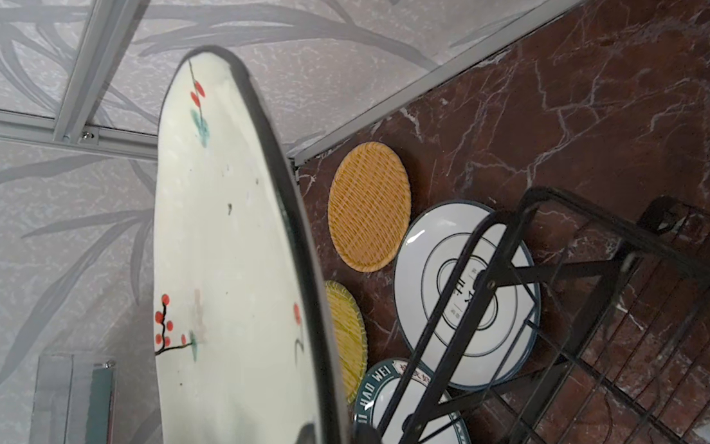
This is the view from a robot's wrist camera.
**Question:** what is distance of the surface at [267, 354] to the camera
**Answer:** 13.3 centimeters

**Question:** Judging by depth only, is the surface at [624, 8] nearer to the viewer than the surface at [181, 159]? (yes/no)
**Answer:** no

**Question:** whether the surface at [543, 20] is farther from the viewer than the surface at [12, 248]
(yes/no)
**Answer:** no

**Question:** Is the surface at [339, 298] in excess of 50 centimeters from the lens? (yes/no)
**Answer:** yes

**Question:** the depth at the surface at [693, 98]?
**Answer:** 36.9 centimeters

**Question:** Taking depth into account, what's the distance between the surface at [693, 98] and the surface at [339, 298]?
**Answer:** 48.8 centimeters

